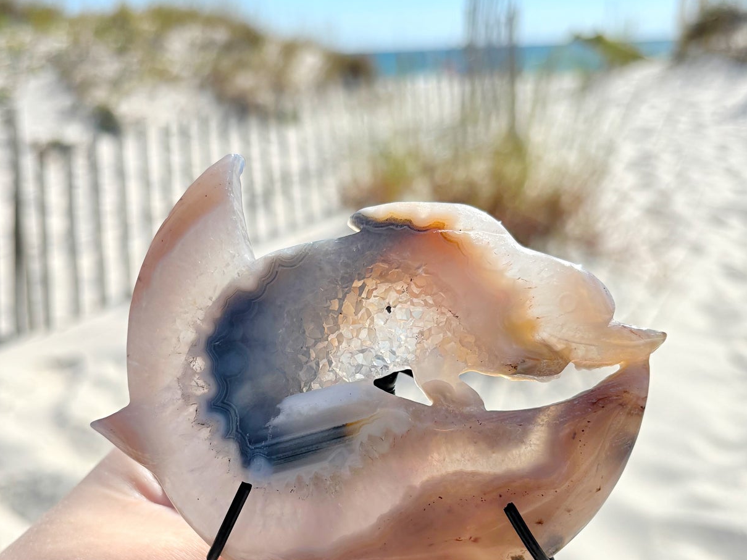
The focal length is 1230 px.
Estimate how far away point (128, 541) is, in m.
0.323
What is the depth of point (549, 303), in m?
0.273
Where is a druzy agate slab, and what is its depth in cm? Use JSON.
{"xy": [342, 428], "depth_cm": 27.6}
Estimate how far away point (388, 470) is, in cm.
27.7
